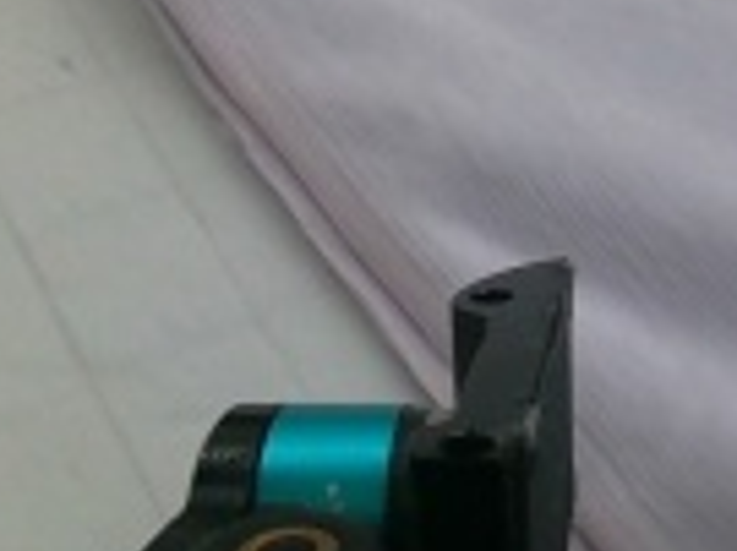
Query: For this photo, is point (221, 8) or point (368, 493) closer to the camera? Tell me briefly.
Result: Going with point (368, 493).
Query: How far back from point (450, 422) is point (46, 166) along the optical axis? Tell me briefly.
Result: Point (46, 166) sits 3.5 inches further back.
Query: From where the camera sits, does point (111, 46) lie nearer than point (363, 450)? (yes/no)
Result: no
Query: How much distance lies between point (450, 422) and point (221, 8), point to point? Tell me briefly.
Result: It's about 4.8 inches.
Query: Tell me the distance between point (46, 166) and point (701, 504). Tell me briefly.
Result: 3.7 inches
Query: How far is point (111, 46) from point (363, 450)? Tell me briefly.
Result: About 4.6 inches apart.
